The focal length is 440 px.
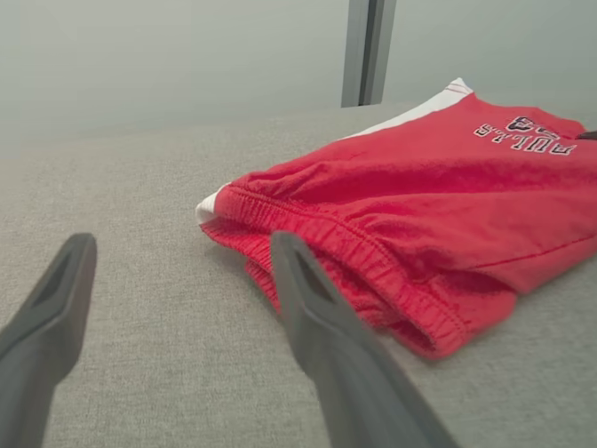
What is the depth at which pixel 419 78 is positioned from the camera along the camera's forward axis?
773 millimetres

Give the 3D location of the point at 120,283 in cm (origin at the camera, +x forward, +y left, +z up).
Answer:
(22.4, 9.6, -3.3)

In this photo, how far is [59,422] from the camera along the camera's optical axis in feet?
0.54

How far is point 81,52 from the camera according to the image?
600mm

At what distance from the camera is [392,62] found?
749 millimetres

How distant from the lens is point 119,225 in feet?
0.88

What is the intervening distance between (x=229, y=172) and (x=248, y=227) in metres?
0.11

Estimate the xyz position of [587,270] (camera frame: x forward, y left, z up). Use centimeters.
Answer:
(24.9, -13.9, -2.3)

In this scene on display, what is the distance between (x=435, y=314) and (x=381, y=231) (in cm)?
3.9

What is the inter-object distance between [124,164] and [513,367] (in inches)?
11.53

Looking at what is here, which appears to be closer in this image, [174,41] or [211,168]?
[211,168]

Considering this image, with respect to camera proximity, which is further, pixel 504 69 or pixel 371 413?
pixel 504 69

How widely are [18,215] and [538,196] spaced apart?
1.017 ft

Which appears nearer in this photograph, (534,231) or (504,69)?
(534,231)

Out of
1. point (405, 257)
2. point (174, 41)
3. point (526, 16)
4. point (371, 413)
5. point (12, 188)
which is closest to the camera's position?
point (371, 413)

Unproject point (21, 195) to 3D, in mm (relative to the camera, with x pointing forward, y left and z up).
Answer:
(302, 214, 22)

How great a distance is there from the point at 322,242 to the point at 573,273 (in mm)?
130

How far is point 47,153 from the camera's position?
1.204 ft

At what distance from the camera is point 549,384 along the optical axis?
0.653ft

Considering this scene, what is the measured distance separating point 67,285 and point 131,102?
2.177 ft

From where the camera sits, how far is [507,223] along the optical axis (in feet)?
0.70

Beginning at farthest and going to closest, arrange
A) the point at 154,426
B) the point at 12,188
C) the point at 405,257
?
the point at 12,188 → the point at 405,257 → the point at 154,426

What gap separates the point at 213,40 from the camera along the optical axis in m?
0.65
